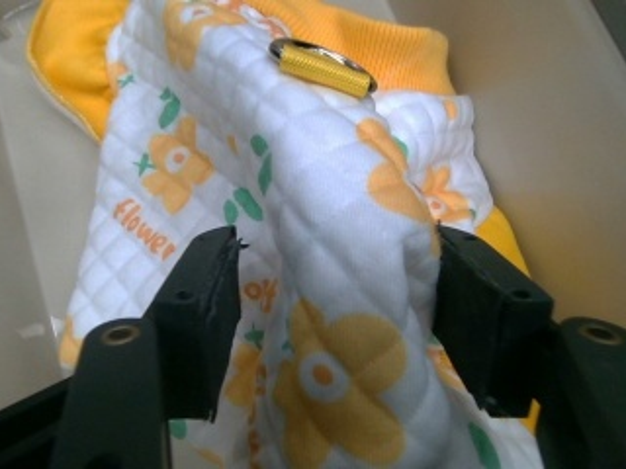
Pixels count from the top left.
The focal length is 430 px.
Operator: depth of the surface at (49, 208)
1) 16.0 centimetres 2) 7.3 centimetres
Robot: 1)
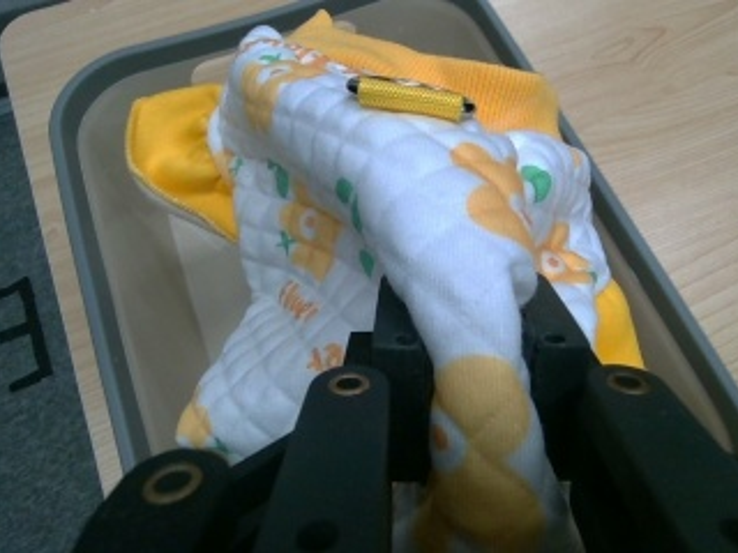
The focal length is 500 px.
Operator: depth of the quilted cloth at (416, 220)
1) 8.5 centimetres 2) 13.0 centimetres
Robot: 1)
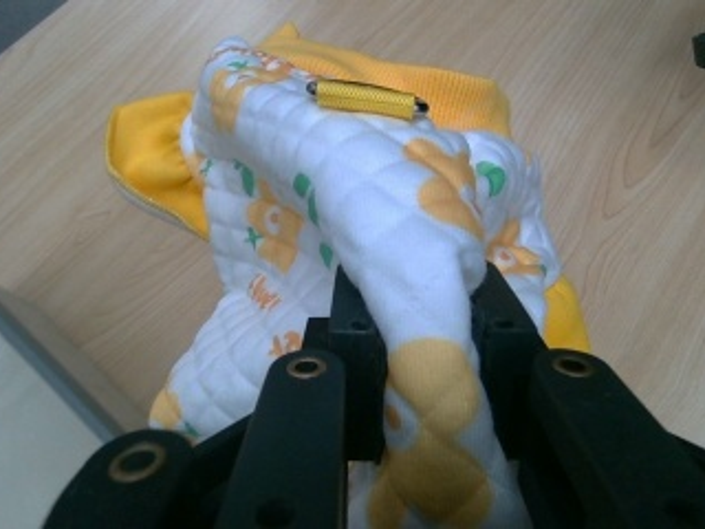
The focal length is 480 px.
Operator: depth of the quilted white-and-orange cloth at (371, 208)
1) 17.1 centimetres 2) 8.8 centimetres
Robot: 2)
